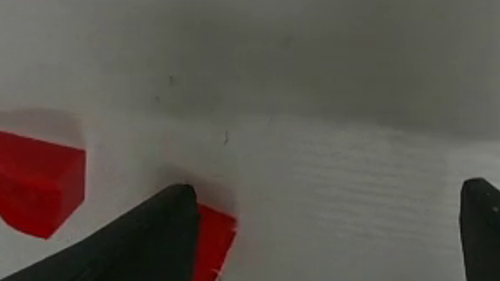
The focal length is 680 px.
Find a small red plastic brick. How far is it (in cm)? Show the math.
Pixel: (25, 176)
Edges: (5, 220), (24, 136)
Size in pixels = sqrt((24 - 5)^2 + (220 - 136)^2) = 86 px
True size: about 2.2 cm
Depth = focal length * true size / size in pixels = 680 * 2.2 / 86 = 17.4 cm
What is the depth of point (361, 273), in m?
0.182
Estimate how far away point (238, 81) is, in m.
0.164
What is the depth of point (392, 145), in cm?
16.7
